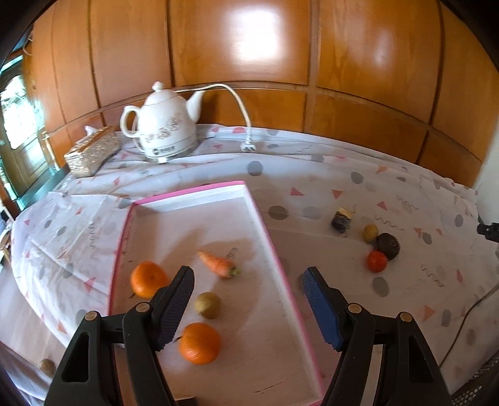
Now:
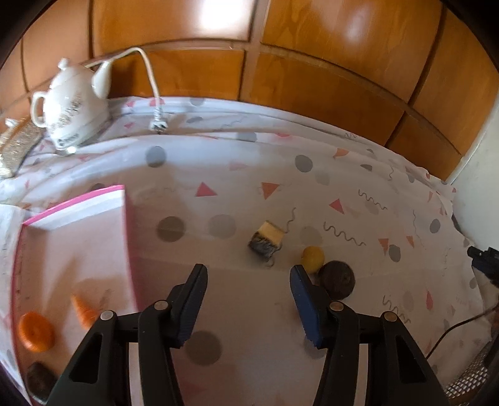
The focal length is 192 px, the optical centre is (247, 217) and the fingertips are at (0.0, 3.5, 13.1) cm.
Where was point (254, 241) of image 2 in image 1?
[337, 217]
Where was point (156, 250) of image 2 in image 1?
[271, 223]
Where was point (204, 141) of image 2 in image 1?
[289, 159]
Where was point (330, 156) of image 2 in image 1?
[374, 172]
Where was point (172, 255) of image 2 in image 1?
[283, 226]
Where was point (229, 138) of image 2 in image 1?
[305, 159]
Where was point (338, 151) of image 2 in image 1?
[380, 168]
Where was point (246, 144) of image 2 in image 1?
[317, 163]
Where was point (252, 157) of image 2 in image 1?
[323, 172]
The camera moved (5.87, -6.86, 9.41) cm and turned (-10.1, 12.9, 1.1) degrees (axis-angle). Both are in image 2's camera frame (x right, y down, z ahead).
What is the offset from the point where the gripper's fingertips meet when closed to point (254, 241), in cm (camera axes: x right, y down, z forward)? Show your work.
Same point in image 1: (337, 217)
Lens distortion: small
With the camera's turn undone = (337, 217) rotated by (10.1, -12.9, -1.1) degrees = (289, 183)
Parallax in y = 183 - 241 = -58 px
Pixels from centre = 183 - 217 = -34 px
Depth = (focal length * move down - pixels from centre * move ahead) / parallax = (192 * (-6.86) - (-34) * 9.41) / (-58) = (-1317.12 - (-319.94)) / (-58) = -997.18 / (-58) = 17.2 cm
Right of the camera = (x - centre x) * depth / focal length = (254 - 247) * 17.2 / 192 = 0.6 cm
Down from the camera = (y - centre y) * depth / focal length = (241 - 217) * 17.2 / 192 = 2.1 cm
Offset = (right, down, depth) - fingertips = (0.6, 2.1, 17.2) - (0.0, 3.5, 13.1) = (0.6, -1.4, 4.1) cm
Between the fingers? no
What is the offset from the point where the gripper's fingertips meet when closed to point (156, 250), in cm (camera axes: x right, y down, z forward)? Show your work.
Same point in image 1: (271, 223)
Lens distortion: too large to triangulate
Depth by eye: about 16.7 cm
Right of the camera: about -8.7 cm
Down from the camera: about 3.1 cm
Offset = (right, down, depth) - fingertips = (-8.7, 3.1, 16.7) - (0.0, 3.5, 13.1) = (-8.7, -0.4, 3.6) cm
Between the fingers? no
